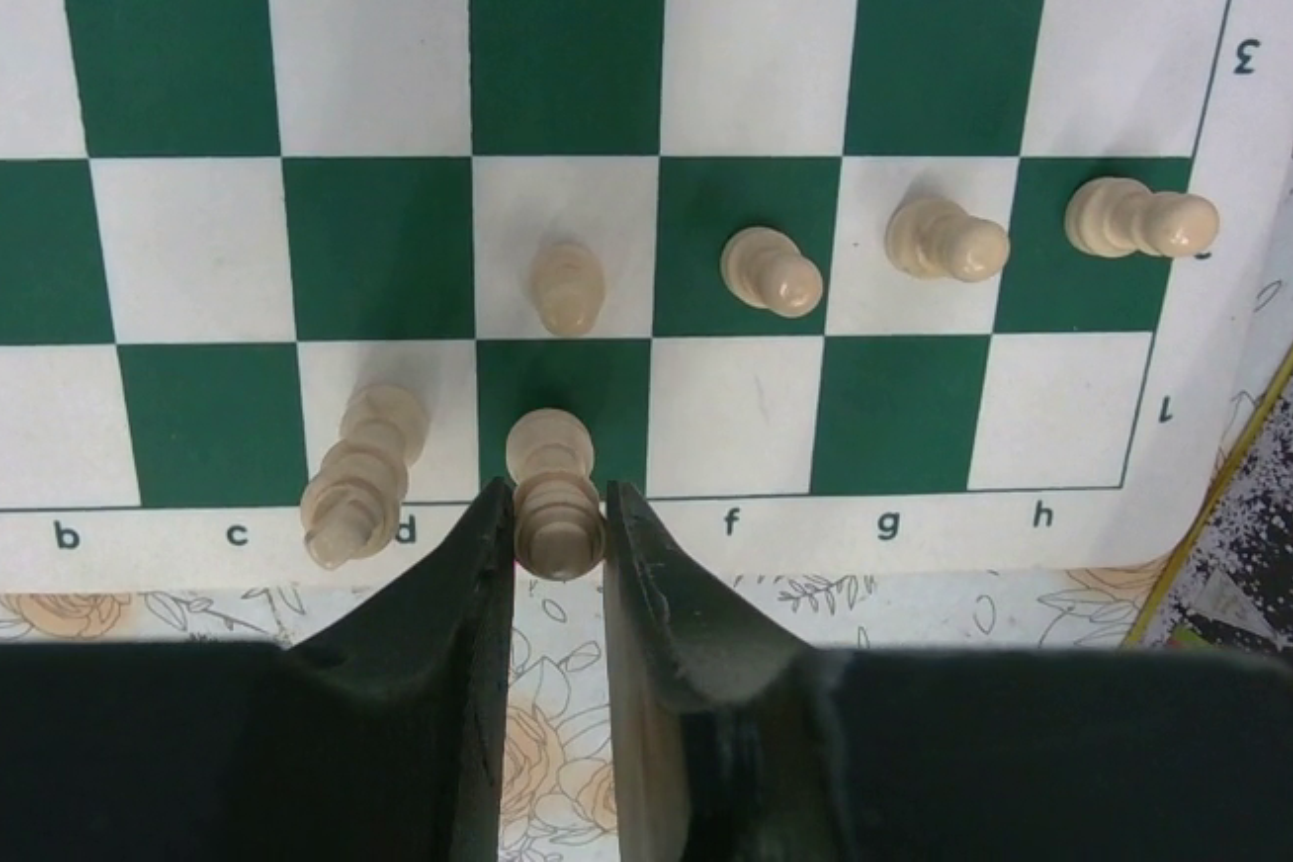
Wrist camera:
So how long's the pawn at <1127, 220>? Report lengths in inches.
1.1
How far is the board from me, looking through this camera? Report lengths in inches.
6.5
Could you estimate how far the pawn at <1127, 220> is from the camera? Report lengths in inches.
6.5
